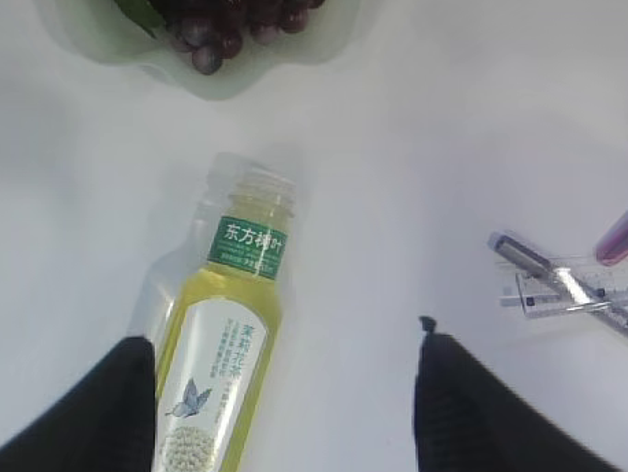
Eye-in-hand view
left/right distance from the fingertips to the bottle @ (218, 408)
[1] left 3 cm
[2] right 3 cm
[1] left 3 cm
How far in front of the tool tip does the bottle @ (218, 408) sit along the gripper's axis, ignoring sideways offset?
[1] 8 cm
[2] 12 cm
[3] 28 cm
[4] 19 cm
[4] 19 cm
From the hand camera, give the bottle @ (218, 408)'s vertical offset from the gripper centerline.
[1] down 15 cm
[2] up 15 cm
[1] down 15 cm
